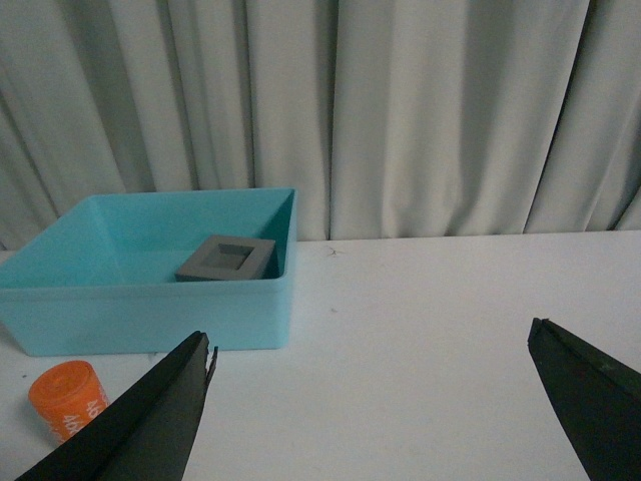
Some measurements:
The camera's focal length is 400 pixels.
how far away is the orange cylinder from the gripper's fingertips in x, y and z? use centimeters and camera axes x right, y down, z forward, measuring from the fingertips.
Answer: -20.4, 9.5, 20.6
